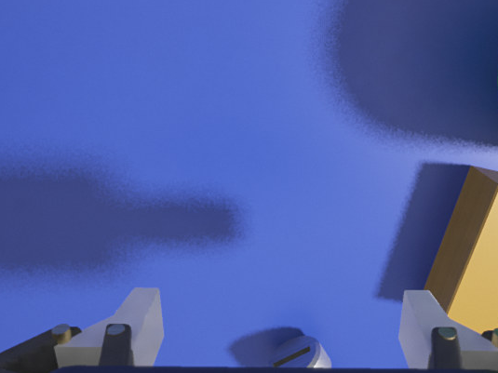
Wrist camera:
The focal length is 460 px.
How far away from the fingertips is the block?
0.097m
find the forward offset of the point at column 443, row 124 from the fingertips along the gripper's axis
0.072m
How far up or down in the gripper frame must the TCP shift to be aligned with the point at column 224, row 138?
0.042m up
Which direction, left or right, aligns the end effector with the point at column 143, row 257?
left
Which side of the fingers is the point at column 443, row 124 on, and how far over?
0.071m to the right
Using the camera on the wrist, should the hand be nudged up or down to point right at the point at column 443, row 124?
up
The point at column 224, row 138 — left of the gripper or not? Answer yes or no.
yes
